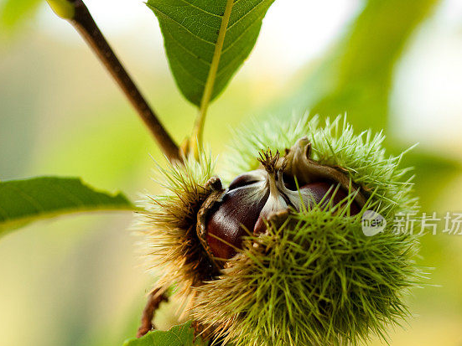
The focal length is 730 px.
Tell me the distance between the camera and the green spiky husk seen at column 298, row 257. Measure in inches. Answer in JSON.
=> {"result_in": 7.0}
